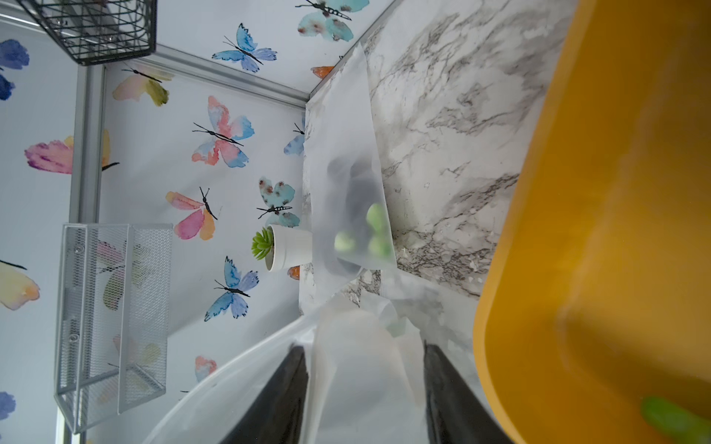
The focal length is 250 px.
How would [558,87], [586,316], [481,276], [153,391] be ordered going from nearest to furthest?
[558,87] < [586,316] < [481,276] < [153,391]

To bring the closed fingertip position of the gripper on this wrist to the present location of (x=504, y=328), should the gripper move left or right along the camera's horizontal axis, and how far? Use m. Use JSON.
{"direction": "right", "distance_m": 0.088}

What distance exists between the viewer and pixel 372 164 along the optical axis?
12.64 inches

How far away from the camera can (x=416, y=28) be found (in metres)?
0.299

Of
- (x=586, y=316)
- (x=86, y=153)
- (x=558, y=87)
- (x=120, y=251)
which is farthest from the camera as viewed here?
(x=120, y=251)

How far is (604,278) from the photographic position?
150mm

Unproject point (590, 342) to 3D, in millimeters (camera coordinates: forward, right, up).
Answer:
(155, 145, -71)

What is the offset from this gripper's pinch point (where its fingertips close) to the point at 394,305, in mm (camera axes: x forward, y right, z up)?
(215, 46, -48)

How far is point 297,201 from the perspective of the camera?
0.669m

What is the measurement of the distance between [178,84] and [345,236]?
1.657 feet

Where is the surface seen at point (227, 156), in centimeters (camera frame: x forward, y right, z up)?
(58.0, -30.4, 13.9)

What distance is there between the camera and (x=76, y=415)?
1.357ft

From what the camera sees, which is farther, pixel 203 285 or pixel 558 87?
pixel 203 285

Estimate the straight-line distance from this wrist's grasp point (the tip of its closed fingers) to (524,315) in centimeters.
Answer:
12.2

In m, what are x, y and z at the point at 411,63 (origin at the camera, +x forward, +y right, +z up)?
(0.304, 0.066, 0.179)

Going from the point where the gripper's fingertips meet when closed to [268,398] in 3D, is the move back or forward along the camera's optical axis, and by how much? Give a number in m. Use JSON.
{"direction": "back", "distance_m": 0.026}

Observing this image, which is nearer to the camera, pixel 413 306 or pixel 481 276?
pixel 481 276

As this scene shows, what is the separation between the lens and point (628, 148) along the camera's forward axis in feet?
0.460

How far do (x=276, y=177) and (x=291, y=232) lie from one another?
0.638 feet

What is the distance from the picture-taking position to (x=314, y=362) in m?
0.100

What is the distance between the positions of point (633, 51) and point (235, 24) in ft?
1.712

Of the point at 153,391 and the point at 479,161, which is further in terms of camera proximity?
the point at 153,391

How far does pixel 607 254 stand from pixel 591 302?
0.030 metres

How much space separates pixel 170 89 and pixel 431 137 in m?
0.559

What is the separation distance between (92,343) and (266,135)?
0.507 meters

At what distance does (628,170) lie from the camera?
14.2cm

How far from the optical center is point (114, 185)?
479 mm
